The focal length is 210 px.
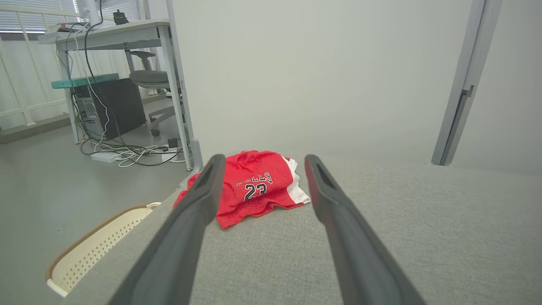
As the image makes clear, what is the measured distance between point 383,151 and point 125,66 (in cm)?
303.9

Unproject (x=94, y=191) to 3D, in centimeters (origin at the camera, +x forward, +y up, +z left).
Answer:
(106.0, -23.2, 93.6)

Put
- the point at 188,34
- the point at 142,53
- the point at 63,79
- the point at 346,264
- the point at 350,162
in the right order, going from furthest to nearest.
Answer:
the point at 142,53
the point at 63,79
the point at 188,34
the point at 350,162
the point at 346,264

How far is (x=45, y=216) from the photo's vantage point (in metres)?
0.895

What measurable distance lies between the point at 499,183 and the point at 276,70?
659mm

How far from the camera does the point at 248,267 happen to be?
236 millimetres

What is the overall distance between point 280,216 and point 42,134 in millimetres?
2909

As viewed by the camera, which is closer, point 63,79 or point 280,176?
point 280,176

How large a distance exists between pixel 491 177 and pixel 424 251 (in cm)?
29.1

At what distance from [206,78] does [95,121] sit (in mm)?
1319

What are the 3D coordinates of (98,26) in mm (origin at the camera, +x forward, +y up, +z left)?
(1081, 663, 946)

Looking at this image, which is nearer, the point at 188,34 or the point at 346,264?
the point at 346,264

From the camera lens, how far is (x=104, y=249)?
614 millimetres

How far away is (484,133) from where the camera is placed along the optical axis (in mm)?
623

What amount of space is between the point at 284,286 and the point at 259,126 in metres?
0.688

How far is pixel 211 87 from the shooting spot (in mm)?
863

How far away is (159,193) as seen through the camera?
1.015 m

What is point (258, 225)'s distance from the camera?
0.960 ft

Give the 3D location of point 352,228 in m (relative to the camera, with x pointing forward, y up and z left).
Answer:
(0.066, -0.026, -0.026)

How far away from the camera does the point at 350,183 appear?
0.376 metres

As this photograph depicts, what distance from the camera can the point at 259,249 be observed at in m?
0.258

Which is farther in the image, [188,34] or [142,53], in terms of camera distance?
[142,53]

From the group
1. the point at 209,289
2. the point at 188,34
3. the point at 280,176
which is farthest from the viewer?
the point at 188,34
